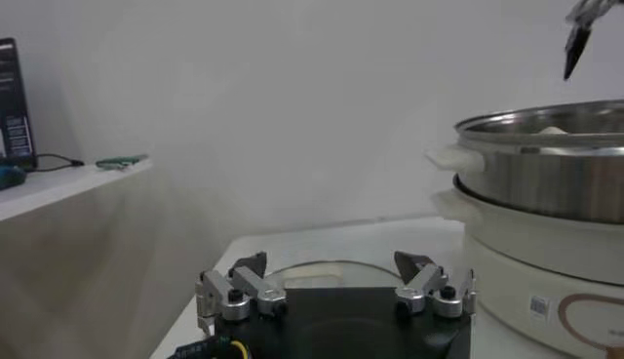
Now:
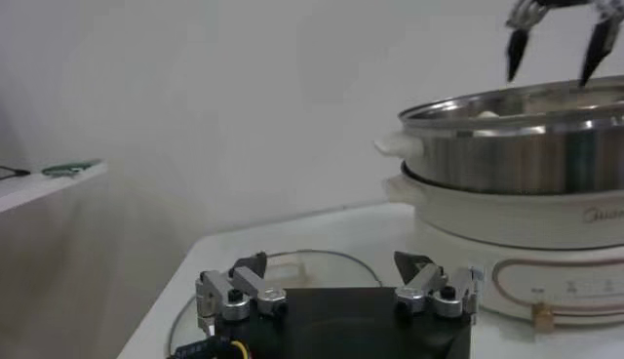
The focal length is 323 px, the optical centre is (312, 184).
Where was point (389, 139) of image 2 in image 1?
[444, 152]
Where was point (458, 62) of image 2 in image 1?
[516, 74]
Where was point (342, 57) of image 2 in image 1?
[391, 64]
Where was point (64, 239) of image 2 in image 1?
[109, 229]
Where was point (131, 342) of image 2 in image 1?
[165, 339]
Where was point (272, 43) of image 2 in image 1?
[320, 48]
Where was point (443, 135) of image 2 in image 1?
[505, 150]
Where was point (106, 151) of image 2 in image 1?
[153, 148]
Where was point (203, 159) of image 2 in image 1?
[244, 161]
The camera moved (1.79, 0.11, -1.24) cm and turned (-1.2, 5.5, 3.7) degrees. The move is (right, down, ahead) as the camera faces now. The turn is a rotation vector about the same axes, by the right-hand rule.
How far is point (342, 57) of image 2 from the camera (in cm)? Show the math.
Match in image 1: (391, 64)
Lens distortion: small
Without the rotation = (391, 64) rotated by (1.2, -5.5, -3.7) degrees = (351, 55)
Parallax in x = 351 - 342 = 9 px, too small to triangulate
Depth ~ 65.4 cm
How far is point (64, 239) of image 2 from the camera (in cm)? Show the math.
Match in image 1: (109, 229)
Lens distortion: small
Without the rotation = (109, 229) rotated by (1.2, -5.5, -3.7) degrees = (67, 240)
Parallax in x = 67 - 64 = 3 px, too small to triangulate
Depth ~ 75.4 cm
